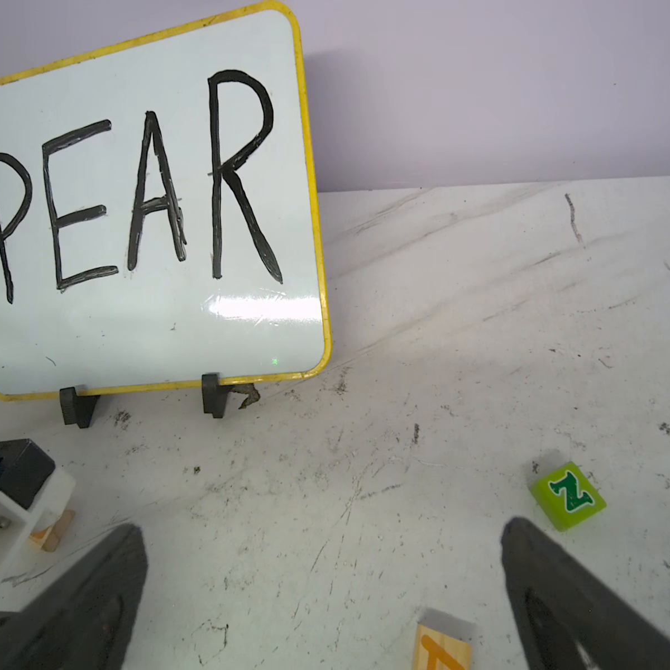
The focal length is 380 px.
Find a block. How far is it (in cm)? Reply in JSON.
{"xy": [438, 650], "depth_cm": 21.4}
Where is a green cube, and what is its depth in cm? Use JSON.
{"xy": [568, 498], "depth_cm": 23.9}
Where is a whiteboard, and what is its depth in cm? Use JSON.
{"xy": [129, 296], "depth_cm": 33.6}
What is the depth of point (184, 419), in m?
0.345
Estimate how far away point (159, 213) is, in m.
0.325
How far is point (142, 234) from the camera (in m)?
0.329
